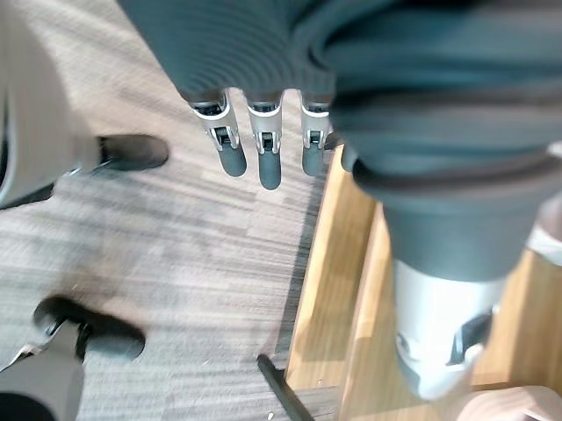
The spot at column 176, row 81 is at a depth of 7.7 cm.
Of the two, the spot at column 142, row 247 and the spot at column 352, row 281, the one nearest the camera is the spot at column 142, row 247.
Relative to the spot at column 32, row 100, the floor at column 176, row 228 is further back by 35.2 cm.
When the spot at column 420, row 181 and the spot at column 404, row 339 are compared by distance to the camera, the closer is the spot at column 420, row 181.
